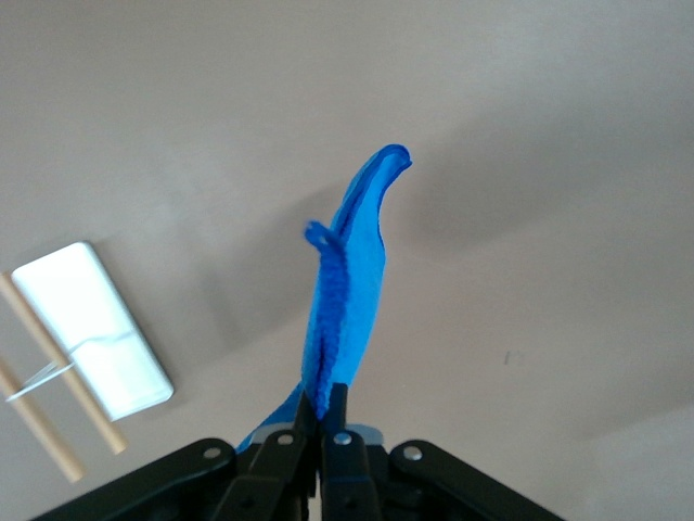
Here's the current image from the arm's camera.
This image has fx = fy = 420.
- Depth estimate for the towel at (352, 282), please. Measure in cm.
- The estimated depth of the towel at (352, 282) from the camera is 19.6 cm.
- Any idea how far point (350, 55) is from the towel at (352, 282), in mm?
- The straight-line distance between point (350, 55) and the towel at (352, 282) is 367 mm.
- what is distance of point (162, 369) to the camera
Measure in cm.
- Point (162, 369) sits 57.4 cm from the camera.
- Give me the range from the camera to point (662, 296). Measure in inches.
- The camera sees point (662, 296) at a depth of 21.3 in.
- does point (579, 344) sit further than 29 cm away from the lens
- Yep.
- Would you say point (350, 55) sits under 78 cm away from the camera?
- Yep.
